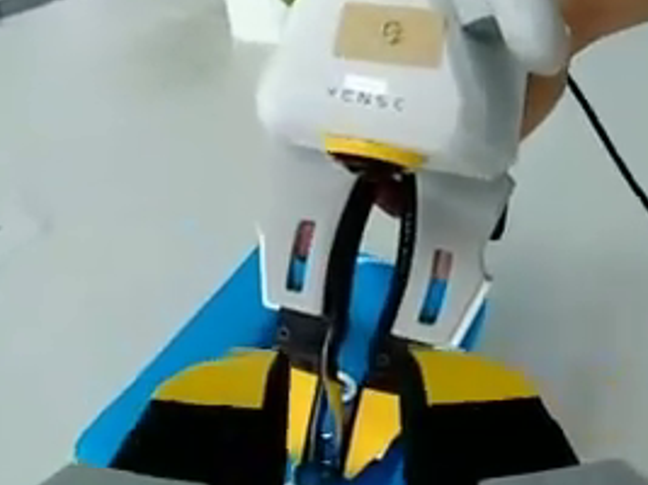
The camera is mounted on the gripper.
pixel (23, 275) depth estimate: 324mm
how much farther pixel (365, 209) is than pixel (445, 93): 83mm
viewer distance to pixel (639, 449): 217mm
